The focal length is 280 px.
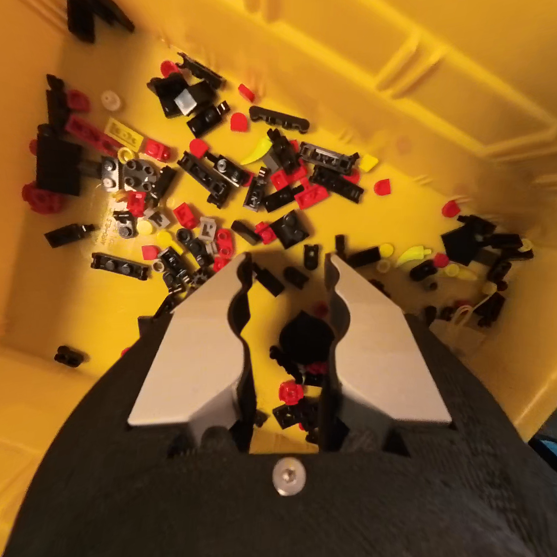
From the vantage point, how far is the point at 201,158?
144 millimetres

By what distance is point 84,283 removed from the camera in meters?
0.160

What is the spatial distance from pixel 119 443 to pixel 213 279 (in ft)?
0.207

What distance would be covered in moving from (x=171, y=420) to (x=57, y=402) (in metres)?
0.132

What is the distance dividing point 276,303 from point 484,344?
0.430 ft

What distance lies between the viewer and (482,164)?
0.348 ft

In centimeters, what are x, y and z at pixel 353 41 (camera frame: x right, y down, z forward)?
(2.2, -6.8, 8.1)

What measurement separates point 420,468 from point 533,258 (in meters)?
0.170

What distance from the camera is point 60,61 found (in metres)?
0.133

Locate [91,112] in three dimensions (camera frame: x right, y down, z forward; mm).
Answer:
(-88, -78, 139)

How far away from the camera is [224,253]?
154 millimetres

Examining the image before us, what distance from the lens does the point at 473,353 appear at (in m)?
0.168

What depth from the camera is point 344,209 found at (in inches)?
5.97

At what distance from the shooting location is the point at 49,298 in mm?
162

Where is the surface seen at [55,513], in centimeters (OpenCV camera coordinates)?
(-3.9, 4.1, 5.0)

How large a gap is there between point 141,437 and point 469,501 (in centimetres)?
6.4

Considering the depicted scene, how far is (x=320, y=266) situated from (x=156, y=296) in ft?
0.312

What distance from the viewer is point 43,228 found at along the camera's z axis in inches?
6.00
